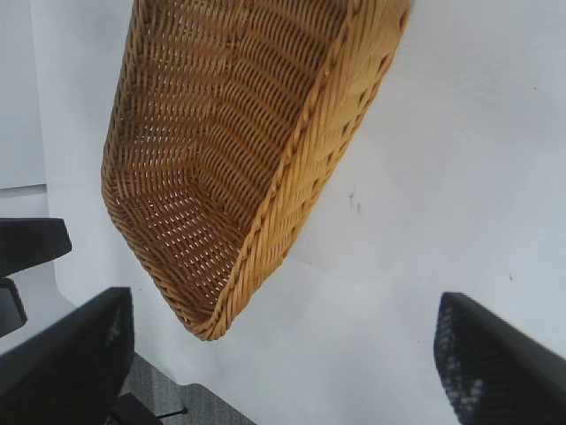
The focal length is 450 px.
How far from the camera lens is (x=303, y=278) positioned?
35.3 cm

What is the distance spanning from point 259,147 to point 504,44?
0.18 m

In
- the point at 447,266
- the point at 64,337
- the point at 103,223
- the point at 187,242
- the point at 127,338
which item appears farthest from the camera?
the point at 103,223

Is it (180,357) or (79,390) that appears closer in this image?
(79,390)

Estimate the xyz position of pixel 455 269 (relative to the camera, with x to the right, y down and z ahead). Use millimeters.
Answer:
(101, 40, 272)

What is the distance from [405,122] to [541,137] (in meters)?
0.08

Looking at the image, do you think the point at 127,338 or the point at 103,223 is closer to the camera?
the point at 127,338

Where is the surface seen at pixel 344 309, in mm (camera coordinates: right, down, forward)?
(43, 78, 331)

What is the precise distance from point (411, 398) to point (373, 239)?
10.8 centimetres

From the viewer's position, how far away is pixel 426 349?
291 mm

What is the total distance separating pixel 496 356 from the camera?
0.09 meters

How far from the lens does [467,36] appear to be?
0.829 feet

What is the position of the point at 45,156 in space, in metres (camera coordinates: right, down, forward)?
(-0.405, -0.078, 0.771)

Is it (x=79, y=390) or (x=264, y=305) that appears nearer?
(x=79, y=390)

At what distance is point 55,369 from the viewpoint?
0.269ft

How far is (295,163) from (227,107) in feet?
0.54

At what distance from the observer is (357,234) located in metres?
0.32

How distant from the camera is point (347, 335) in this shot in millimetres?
333

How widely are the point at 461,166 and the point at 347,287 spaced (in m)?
0.12

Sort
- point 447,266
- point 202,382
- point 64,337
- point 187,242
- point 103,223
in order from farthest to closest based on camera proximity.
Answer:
point 103,223 > point 202,382 > point 187,242 > point 447,266 > point 64,337

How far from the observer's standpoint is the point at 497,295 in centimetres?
25.7

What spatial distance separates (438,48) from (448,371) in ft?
0.67

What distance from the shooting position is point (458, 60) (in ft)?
0.84
